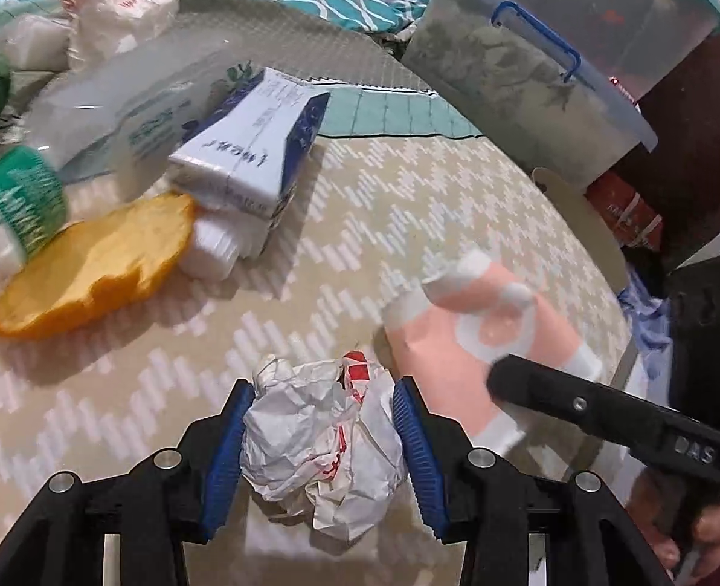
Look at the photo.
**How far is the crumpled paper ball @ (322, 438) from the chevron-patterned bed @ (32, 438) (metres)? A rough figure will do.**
From the crumpled paper ball @ (322, 438) to the chevron-patterned bed @ (32, 438) it is 0.10 metres.

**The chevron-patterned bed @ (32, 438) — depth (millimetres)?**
Along the camera's viewing axis, the chevron-patterned bed @ (32, 438) is 84 millimetres out.

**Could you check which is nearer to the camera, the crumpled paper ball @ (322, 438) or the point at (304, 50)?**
Between the crumpled paper ball @ (322, 438) and the point at (304, 50), the lens is nearest to the crumpled paper ball @ (322, 438).

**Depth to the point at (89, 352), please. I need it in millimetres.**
The camera sees the point at (89, 352) at a depth of 110 millimetres.

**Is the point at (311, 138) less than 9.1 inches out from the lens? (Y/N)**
Y

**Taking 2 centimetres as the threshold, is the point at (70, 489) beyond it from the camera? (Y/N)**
Y

